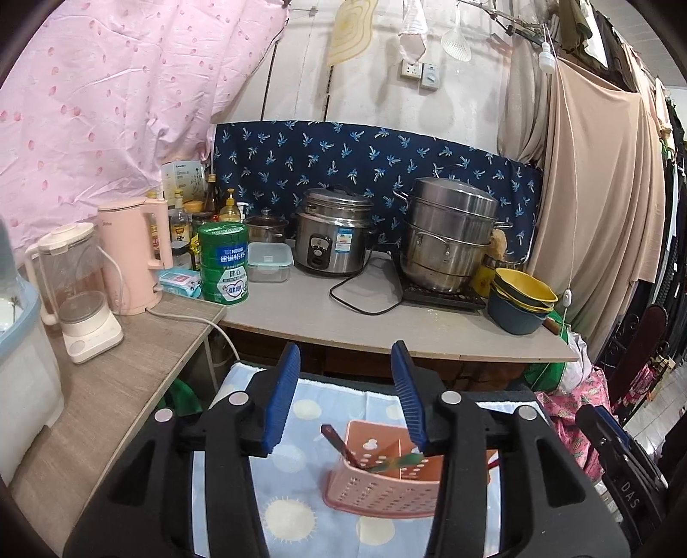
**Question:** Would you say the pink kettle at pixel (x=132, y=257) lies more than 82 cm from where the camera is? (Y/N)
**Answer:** N

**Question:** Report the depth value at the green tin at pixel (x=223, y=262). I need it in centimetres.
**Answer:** 56.4

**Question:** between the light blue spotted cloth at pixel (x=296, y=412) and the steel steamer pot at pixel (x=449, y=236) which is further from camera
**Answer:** steel steamer pot

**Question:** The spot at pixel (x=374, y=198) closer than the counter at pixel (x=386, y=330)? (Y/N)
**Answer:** N

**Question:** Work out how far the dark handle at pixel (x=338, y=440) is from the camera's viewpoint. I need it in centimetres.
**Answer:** 16.2

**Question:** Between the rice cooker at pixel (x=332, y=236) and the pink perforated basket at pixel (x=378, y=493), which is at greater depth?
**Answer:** rice cooker

